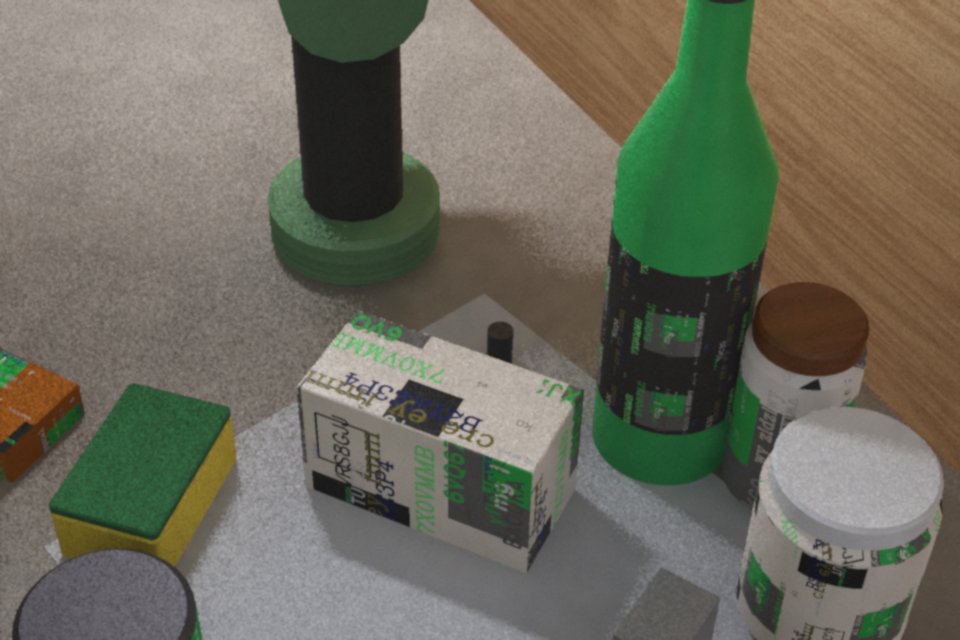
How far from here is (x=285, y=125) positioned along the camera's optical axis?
1072 mm

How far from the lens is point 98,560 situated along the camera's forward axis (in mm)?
756

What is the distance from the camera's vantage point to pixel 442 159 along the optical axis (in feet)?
3.435

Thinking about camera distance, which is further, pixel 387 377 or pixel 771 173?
pixel 387 377

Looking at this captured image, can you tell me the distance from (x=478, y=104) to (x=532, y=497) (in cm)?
41.0

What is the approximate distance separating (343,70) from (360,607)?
29.5cm

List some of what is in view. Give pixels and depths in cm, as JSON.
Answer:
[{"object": "cap", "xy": [500, 341], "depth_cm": 88.7}, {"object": "jar", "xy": [840, 529], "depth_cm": 68.6}]

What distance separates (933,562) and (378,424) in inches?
11.59

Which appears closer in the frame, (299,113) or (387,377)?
(387,377)

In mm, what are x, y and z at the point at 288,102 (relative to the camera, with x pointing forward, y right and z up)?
(1091, -133, 151)

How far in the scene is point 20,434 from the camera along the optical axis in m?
0.828

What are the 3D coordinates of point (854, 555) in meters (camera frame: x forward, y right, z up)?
(0.694, 0.166, -0.104)

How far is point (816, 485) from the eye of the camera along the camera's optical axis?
702mm

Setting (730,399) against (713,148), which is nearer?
(713,148)

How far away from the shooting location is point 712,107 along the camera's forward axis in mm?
697

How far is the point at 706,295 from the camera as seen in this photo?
0.748m

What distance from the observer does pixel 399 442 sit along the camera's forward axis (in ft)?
2.544

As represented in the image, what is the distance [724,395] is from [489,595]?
158mm
